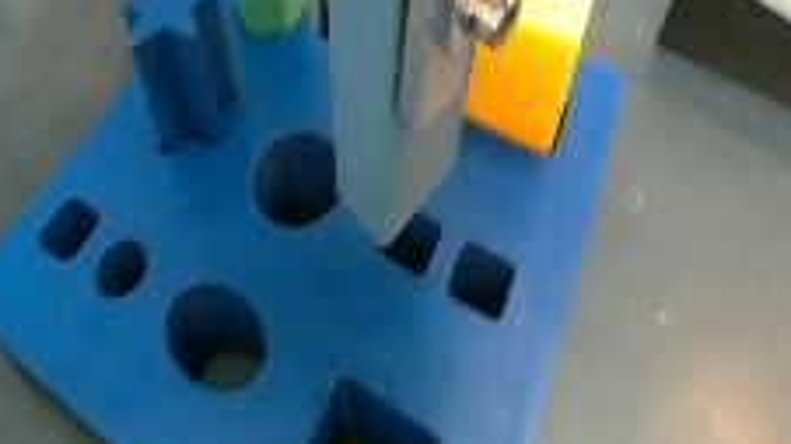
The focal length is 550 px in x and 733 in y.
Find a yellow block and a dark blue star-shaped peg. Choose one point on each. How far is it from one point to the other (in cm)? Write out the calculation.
Yellow block: pixel (519, 89), depth ~ 24.3 cm
Dark blue star-shaped peg: pixel (176, 40), depth ~ 23.5 cm
Offset across the image ~ 15.1 cm
Depth offset = 24.3 - 23.5 = 0.8 cm
Straight-line distance = sqrt(offset across the image**2 + depth offset**2) = sqrt(15.1**2 + 0.8**2) = 15.1 cm
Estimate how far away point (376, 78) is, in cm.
14.9
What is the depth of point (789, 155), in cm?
31.0
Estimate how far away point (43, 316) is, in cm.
22.6
